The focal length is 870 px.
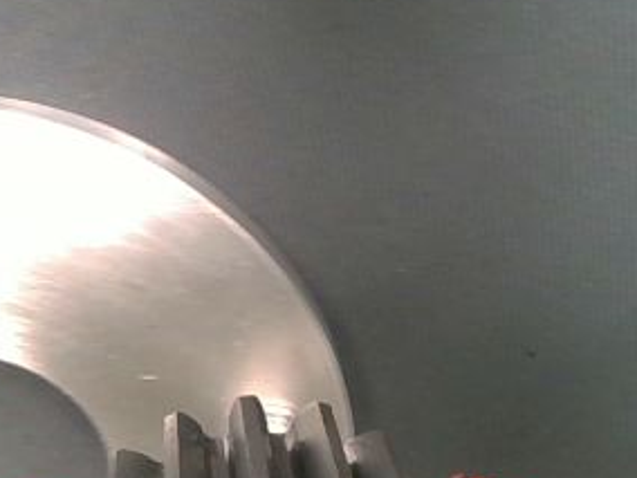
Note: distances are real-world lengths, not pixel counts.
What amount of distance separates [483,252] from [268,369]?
41 millimetres

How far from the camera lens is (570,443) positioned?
16.6cm

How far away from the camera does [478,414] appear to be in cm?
16.2

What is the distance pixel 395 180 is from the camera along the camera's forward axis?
0.465 ft

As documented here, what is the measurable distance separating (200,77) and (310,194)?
26 millimetres

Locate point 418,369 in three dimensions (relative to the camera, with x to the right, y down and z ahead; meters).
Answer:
(0.017, 0.023, 0.156)

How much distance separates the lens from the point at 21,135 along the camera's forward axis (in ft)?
0.419

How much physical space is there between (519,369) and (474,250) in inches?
1.01

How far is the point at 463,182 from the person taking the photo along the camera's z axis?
0.469ft

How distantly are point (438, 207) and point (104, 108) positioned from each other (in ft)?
0.182

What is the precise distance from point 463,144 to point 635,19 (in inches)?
1.16

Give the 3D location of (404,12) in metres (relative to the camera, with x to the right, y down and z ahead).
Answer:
(0.012, -0.033, 0.132)

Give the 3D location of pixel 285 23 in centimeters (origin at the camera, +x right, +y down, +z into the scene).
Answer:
(-0.5, -3.1, 13.0)

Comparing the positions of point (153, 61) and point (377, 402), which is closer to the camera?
point (153, 61)

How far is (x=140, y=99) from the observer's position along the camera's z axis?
13.3 cm

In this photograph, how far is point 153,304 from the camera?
0.141 metres

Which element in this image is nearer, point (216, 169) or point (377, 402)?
point (216, 169)

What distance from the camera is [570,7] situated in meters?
0.134

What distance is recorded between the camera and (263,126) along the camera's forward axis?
0.447 ft
